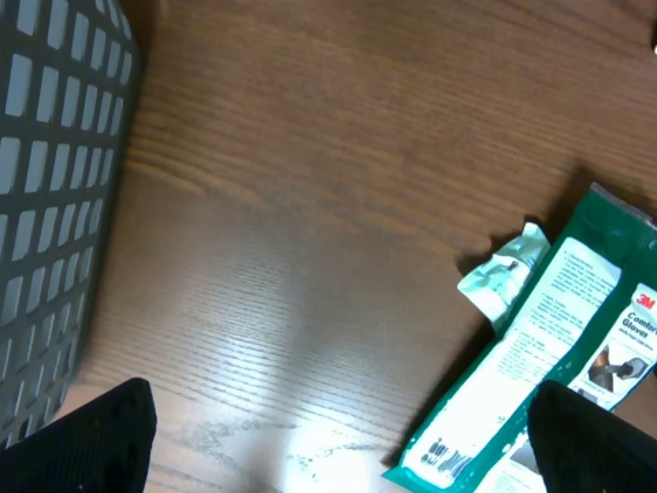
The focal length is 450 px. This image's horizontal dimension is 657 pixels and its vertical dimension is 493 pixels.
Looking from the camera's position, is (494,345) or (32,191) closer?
(32,191)

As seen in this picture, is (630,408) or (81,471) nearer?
(81,471)

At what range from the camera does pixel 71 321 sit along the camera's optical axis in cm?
33.5

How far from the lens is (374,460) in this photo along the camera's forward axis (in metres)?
0.403

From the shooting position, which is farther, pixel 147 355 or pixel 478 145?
pixel 147 355

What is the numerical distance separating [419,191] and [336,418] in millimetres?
214

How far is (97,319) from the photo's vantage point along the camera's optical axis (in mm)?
389

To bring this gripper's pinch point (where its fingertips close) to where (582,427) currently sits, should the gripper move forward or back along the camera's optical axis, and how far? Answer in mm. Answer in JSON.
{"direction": "back", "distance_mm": 20}

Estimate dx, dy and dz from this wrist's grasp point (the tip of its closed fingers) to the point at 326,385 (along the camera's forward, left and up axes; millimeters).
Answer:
(298, 2, -89)

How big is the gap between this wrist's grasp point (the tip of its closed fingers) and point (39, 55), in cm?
21.5

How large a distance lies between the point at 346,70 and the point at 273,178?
4.15 inches

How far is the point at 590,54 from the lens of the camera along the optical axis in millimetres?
352

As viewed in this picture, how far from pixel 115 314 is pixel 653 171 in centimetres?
47.3

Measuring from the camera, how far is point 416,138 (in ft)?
1.193

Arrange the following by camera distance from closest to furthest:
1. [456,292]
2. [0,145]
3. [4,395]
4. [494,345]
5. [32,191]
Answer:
[0,145]
[32,191]
[4,395]
[494,345]
[456,292]

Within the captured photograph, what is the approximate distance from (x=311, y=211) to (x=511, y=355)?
197 millimetres

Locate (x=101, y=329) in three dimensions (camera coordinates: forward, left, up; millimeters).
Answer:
(390, 198, -72)

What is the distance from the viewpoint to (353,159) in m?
0.366

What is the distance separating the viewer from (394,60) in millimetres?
355

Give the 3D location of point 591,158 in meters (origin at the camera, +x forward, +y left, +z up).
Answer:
(0.363, -0.219, 0.073)

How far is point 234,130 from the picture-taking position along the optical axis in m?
0.365

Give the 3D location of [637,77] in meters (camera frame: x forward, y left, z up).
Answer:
(0.354, -0.252, 0.138)

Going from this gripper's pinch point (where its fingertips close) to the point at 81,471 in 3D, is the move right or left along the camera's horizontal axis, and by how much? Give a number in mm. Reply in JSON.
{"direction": "left", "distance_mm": 42}

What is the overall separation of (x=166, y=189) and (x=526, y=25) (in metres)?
0.321

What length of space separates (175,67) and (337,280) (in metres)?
0.217

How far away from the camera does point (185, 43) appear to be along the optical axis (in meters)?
0.356

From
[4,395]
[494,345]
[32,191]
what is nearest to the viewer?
[32,191]
